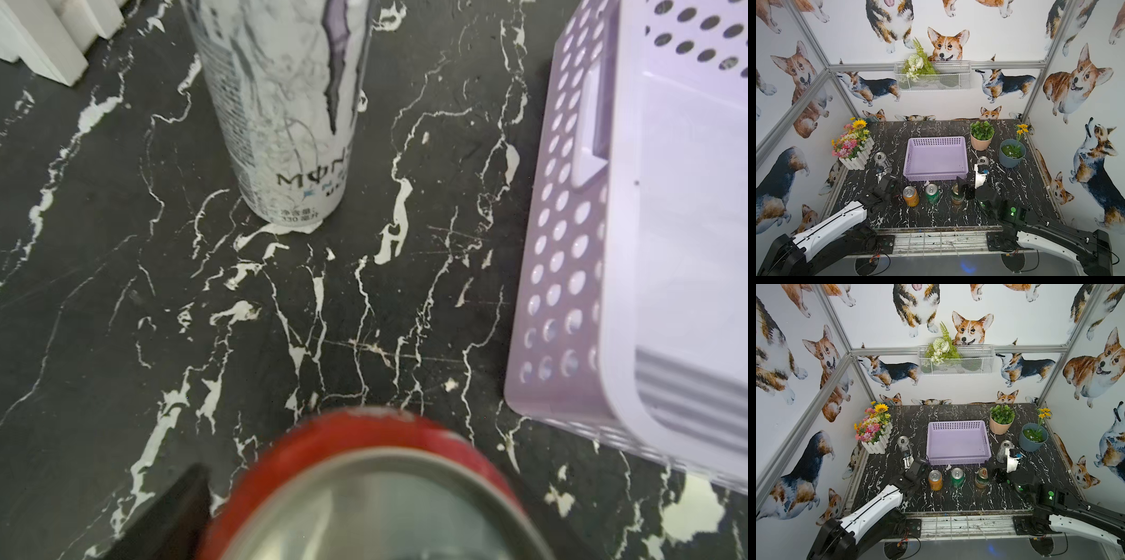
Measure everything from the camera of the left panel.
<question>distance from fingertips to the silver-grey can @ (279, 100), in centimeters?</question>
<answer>That's about 10.3 centimeters.</answer>
